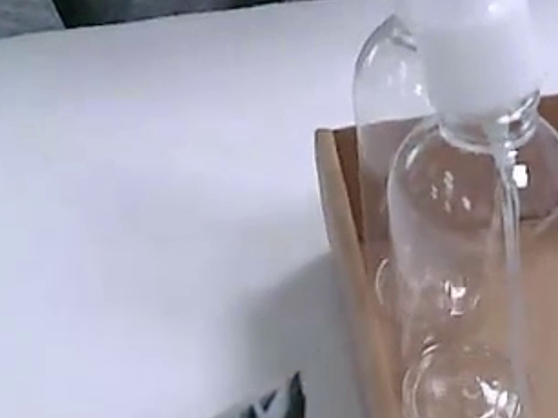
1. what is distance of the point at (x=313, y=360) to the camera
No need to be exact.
29 centimetres
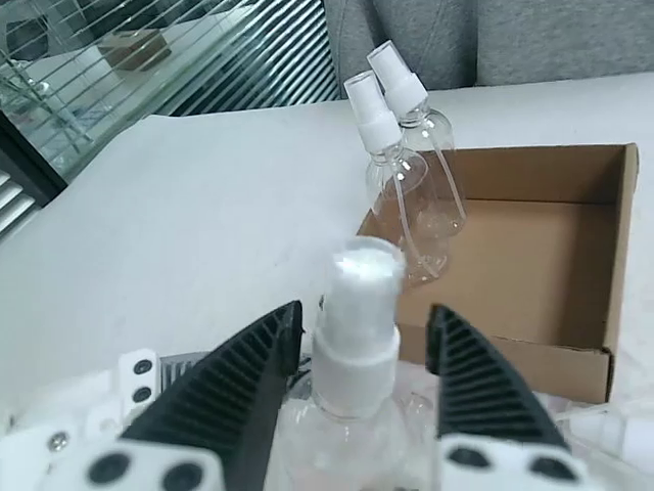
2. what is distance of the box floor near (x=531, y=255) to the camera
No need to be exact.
33 centimetres
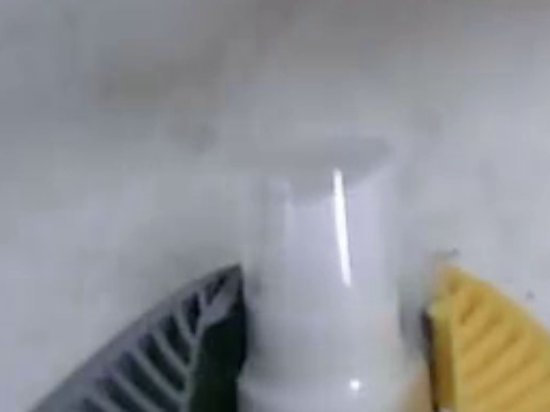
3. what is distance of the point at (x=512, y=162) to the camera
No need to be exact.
15 centimetres
